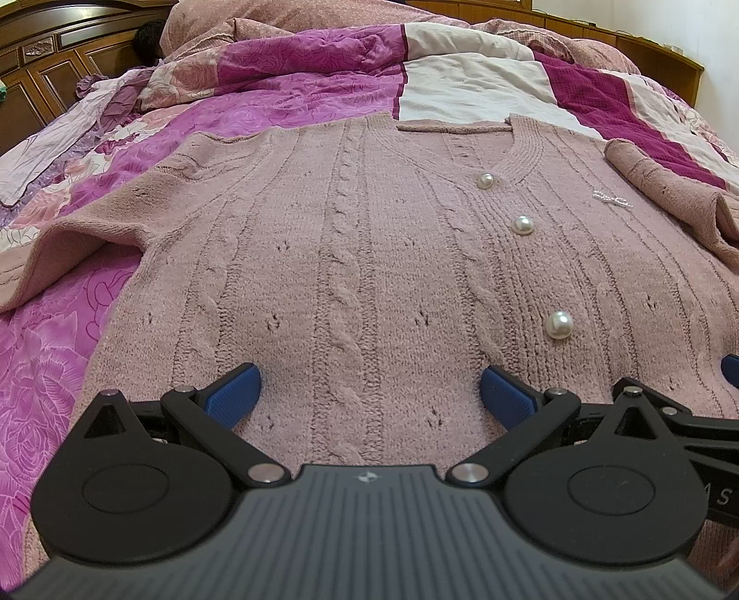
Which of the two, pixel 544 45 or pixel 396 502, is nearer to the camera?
pixel 396 502

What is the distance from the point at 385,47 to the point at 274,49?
226mm

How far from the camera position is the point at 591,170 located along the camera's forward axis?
27.3 centimetres

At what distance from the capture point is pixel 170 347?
146mm

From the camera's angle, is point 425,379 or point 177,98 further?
point 177,98

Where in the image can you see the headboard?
(41, 64)

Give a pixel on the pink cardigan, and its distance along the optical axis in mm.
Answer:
(369, 241), 191 mm

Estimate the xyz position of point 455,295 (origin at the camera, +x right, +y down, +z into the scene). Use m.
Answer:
(0.041, 0.003, 0.163)

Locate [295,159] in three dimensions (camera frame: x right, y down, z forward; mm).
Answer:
(-65, -115, 284)

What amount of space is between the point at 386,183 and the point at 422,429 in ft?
0.603

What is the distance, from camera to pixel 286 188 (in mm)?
246

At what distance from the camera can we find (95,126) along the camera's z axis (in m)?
0.510

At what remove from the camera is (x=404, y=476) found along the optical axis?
0.058m

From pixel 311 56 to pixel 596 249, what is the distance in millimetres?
626

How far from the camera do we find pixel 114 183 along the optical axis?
30.7cm

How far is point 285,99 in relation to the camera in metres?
0.498

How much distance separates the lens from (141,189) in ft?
0.690

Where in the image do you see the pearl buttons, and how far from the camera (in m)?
(522, 226), 0.184 m

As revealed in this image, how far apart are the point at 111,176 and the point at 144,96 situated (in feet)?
1.576

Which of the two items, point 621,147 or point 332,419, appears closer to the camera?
point 332,419
